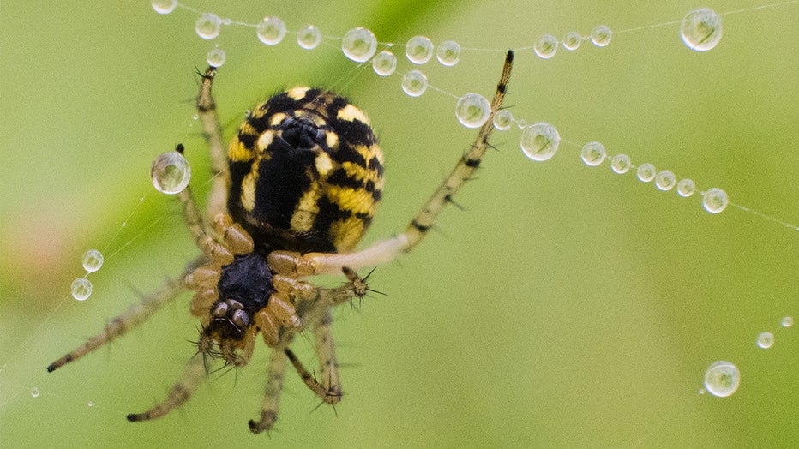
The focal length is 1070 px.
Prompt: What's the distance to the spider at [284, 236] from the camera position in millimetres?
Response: 28 millimetres

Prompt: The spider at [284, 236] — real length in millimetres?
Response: 14 millimetres

